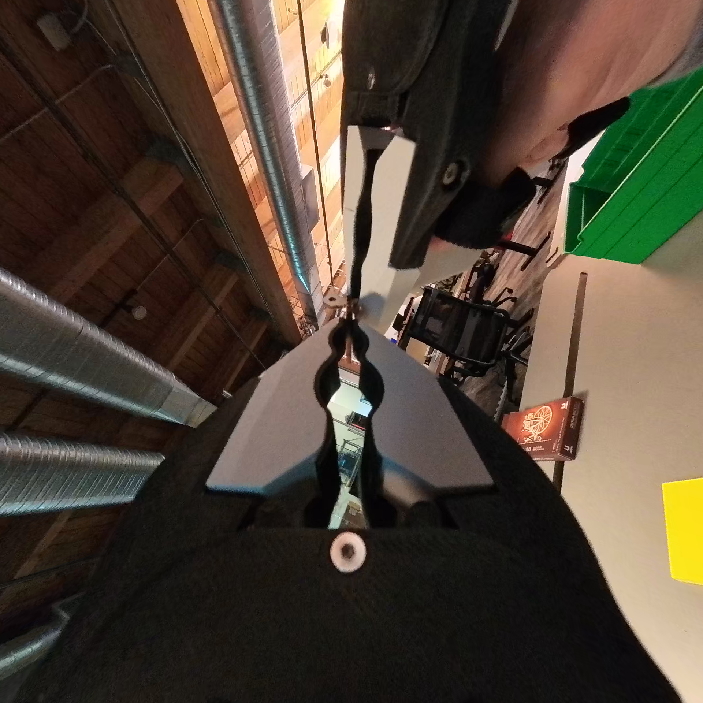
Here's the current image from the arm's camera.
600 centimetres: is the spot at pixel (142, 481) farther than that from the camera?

No

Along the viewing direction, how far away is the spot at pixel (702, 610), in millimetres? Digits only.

219

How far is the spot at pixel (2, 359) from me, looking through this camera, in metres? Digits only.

1.520

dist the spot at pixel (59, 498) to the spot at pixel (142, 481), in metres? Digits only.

0.737

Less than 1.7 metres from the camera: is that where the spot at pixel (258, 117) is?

No

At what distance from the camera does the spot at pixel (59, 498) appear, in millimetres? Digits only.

1978

